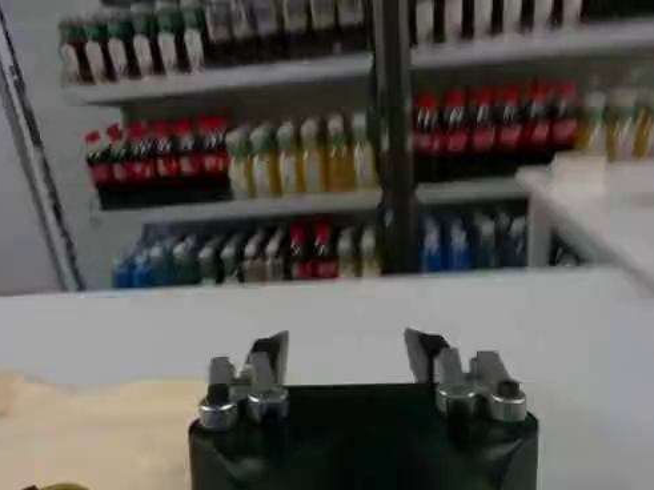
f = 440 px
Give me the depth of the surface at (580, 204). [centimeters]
Estimated at 72.3 centimeters.
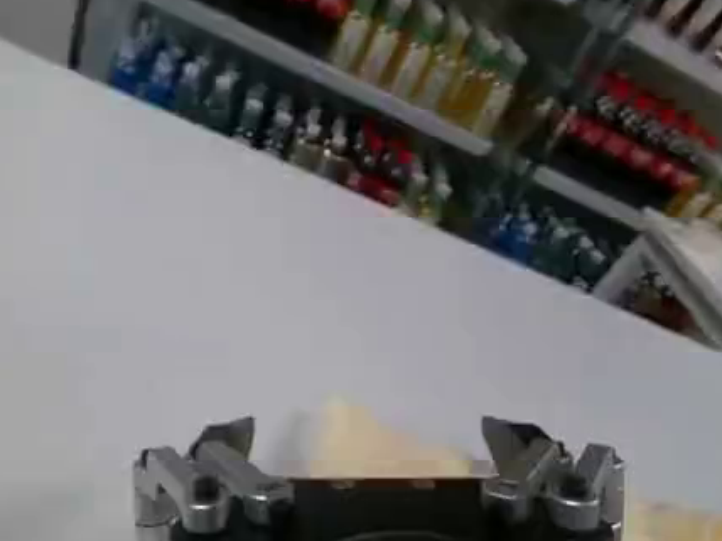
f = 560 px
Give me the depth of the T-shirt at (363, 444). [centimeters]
Estimated at 31.4 centimeters.
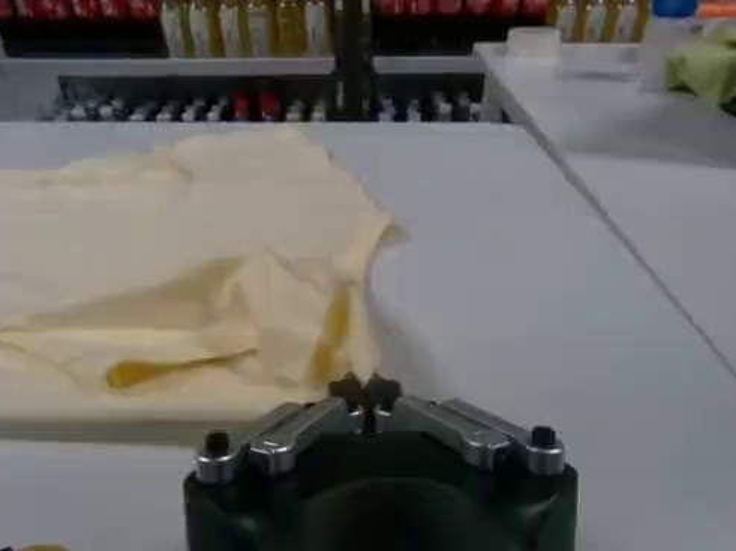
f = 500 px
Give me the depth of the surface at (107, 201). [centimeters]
Estimated at 42.8 centimeters.
